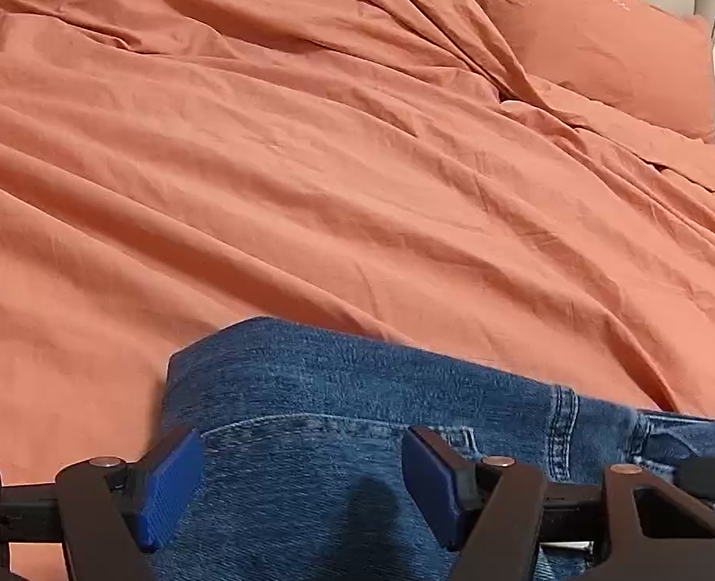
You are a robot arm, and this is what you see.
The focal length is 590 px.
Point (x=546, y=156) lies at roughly 0.625 m from the camera.
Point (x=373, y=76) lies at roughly 0.645 m from the camera.
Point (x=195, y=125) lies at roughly 0.442 m from the camera.
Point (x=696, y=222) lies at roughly 0.653 m from the camera.
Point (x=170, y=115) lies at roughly 0.445 m from the camera.
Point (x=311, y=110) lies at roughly 0.524 m from the camera.
